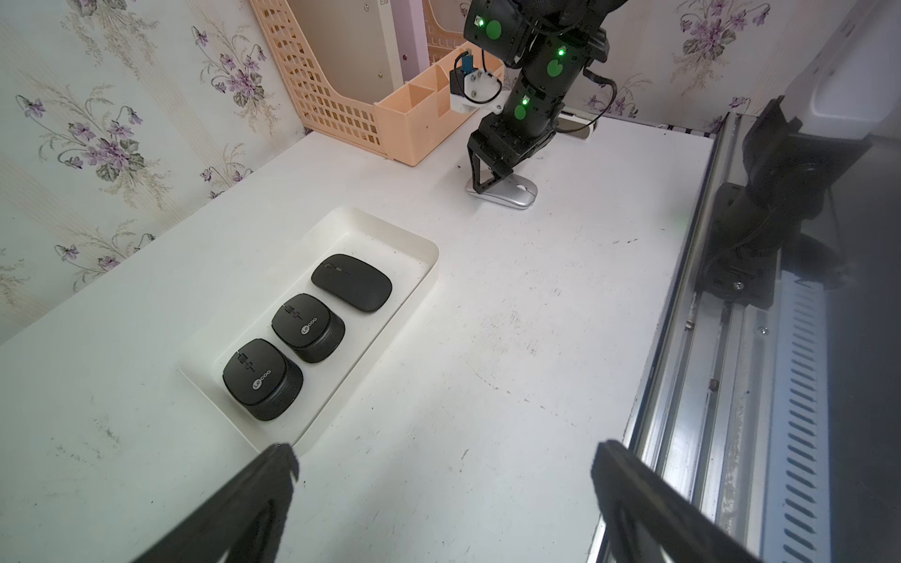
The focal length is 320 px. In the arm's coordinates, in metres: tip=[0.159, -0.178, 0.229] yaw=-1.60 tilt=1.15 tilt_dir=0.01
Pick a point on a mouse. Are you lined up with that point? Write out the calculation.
Mouse: pixel (345, 276)
Where the gripper would land if lowered straight down: (468, 516)
Error right in the picture ≈ -0.145 m
Error up in the picture ≈ 0.233 m
Picture right, in the arm's axes = (cos(yaw), sin(yaw)) = (cos(-1.60), sin(-1.60)) = (-0.029, -1.000)
Picture up, in the arm's axes = (-sin(yaw), cos(yaw)) = (1.000, -0.029)
Move = error right × picture right + error up × picture up = -0.145 × (-0.029, -1.000) + 0.233 × (1.000, -0.029) = (0.237, 0.138) m
New position = tip + move = (0.159, -0.178) + (0.237, 0.138) = (0.396, -0.040) m
Length of the move = √(0.237² + 0.138²) = 0.274 m
Lined up (within 0.02 m)? 0.274 ≥ 0.02, so no
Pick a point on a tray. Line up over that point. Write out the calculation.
Tray: pixel (355, 233)
Where the gripper would land if lowered straight down: (468, 516)
Error right in the picture ≈ -0.156 m
Error up in the picture ≈ 0.328 m
Picture right, in the arm's axes = (cos(yaw), sin(yaw)) = (cos(-1.60), sin(-1.60)) = (-0.029, -1.000)
Picture up, in the arm's axes = (-sin(yaw), cos(yaw)) = (1.000, -0.029)
Move = error right × picture right + error up × picture up = -0.156 × (-0.029, -1.000) + 0.328 × (1.000, -0.029) = (0.333, 0.146) m
New position = tip + move = (0.159, -0.178) + (0.333, 0.146) = (0.492, -0.032) m
Length of the move = √(0.333² + 0.146²) = 0.364 m
Lined up before moving (within 0.02 m)? 0.364 ≥ 0.02, so no
